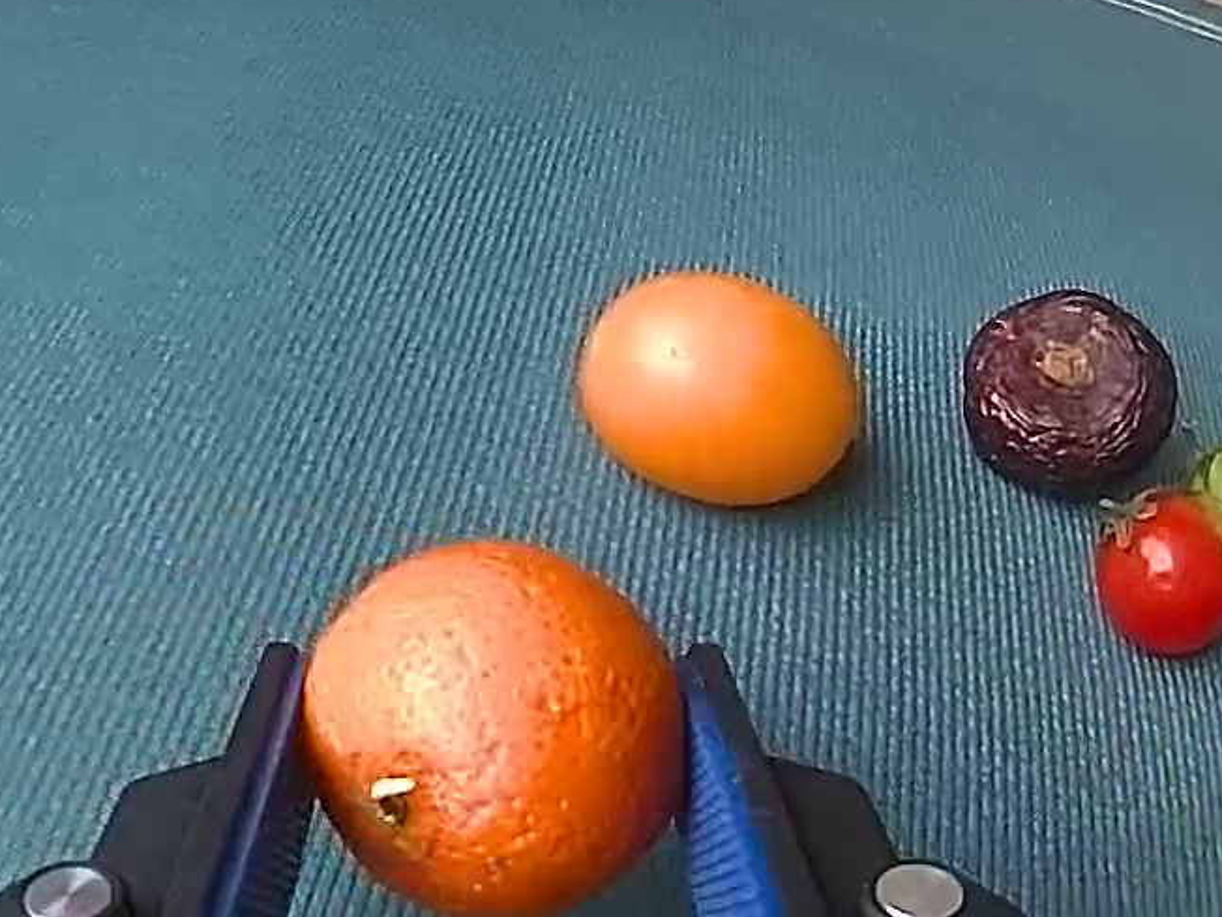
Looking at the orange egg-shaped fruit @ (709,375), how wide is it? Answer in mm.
44
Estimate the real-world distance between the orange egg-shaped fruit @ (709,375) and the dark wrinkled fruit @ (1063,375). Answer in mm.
75
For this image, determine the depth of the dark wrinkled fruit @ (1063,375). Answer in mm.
192
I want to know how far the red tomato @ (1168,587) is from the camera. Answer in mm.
164
